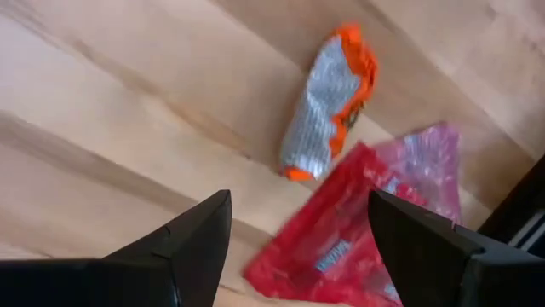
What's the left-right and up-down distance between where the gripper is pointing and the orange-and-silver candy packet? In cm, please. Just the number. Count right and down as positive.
1.3, -3.3
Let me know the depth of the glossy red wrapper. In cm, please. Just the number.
16.6
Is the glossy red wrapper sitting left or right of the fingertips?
right
